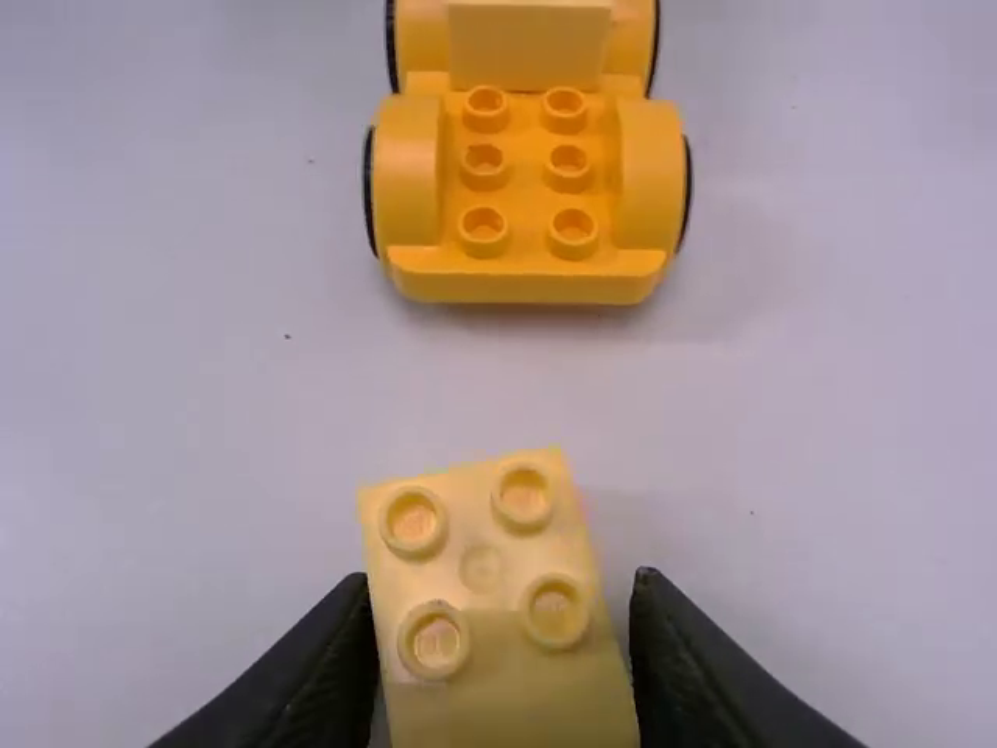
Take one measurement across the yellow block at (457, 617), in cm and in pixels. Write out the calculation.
Physical span ≈ 3.0 cm
Edge pixels: (376, 629), (601, 596)
Apparent span = √((601 - 376)² + (629 - 596)²) = 227 px
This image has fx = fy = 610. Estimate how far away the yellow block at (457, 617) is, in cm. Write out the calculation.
Depth = focal length × physical span / apparent span = 610 × 3.0 / 227 = 8.1 cm
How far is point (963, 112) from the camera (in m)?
0.158
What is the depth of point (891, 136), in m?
0.154
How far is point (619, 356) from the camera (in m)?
0.124
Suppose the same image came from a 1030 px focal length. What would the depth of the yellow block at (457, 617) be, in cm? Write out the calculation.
Depth = focal length × physical span / apparent span = 1030 × 3.0 / 227 = 13.6 cm
